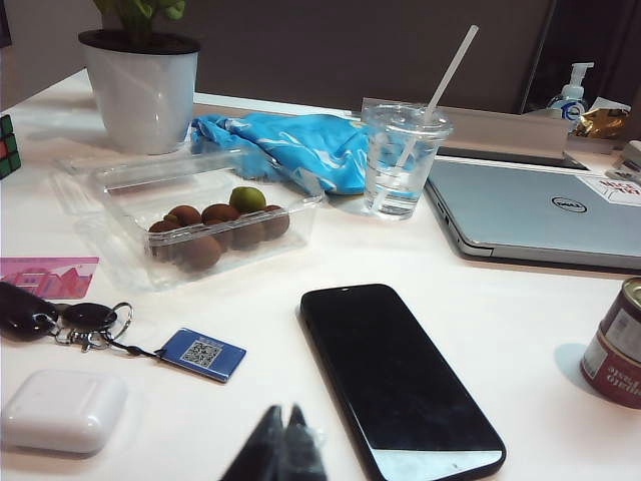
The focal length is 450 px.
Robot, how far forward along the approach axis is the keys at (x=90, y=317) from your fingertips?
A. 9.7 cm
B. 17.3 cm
B.
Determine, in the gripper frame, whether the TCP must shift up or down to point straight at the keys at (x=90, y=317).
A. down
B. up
A.
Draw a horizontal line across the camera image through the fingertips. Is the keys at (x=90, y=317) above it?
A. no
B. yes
B.
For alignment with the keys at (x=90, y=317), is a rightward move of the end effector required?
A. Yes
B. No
B.
